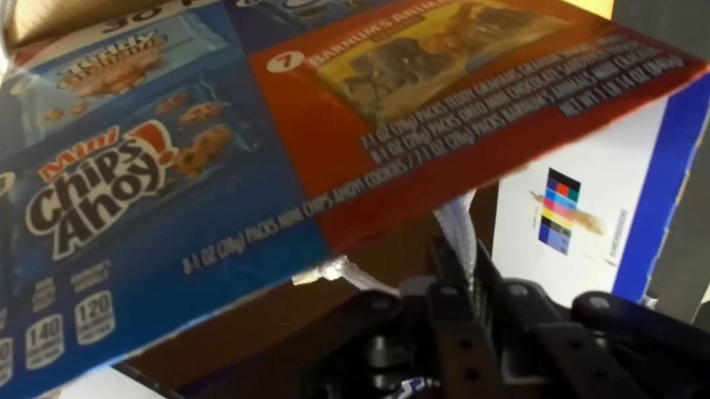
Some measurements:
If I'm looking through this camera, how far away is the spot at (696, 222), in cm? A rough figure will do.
roughly 242 cm

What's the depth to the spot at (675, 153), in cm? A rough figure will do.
roughly 15 cm

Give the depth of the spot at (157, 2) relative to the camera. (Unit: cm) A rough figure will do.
roughly 29 cm

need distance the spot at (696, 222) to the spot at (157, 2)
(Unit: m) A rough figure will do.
roughly 2.83 m

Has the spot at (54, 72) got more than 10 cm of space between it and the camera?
yes

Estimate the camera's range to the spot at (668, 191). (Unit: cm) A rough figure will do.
roughly 16 cm

